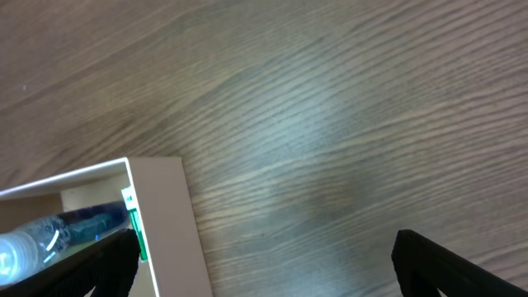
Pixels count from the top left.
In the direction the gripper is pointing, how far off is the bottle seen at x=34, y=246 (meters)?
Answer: 0.105
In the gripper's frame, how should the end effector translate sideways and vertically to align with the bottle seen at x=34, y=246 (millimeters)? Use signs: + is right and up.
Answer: -204, -107
